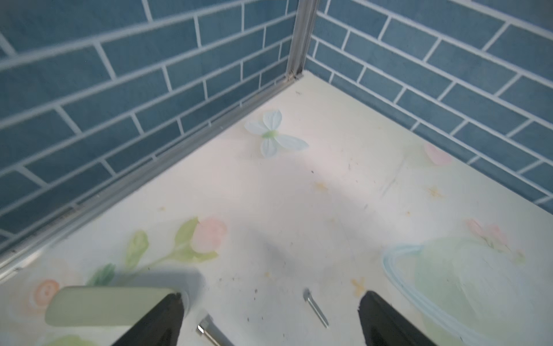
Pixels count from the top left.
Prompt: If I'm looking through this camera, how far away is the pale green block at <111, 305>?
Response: Around 7.2 inches.

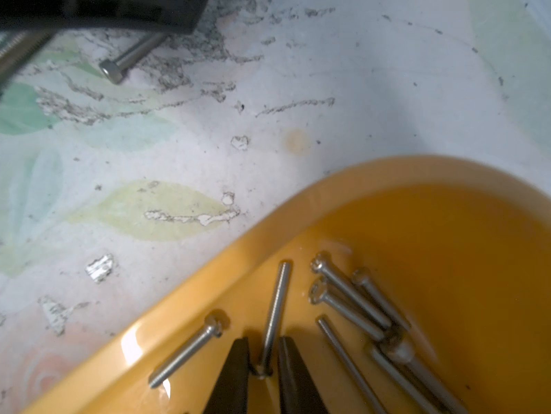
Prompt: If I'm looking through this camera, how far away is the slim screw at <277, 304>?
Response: Around 3.8 inches.

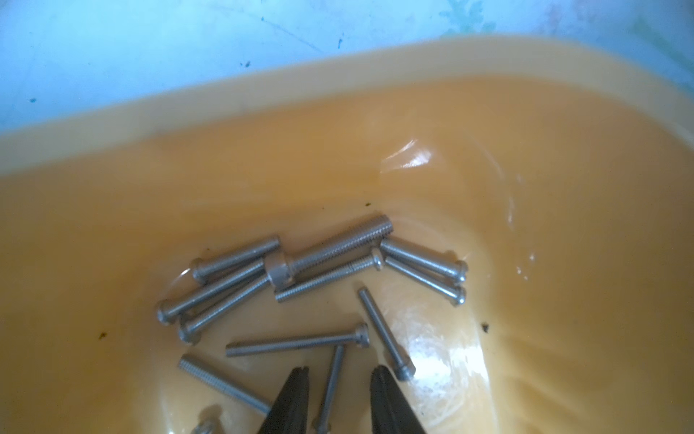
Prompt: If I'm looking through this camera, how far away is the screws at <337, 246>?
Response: Around 3.6 inches.

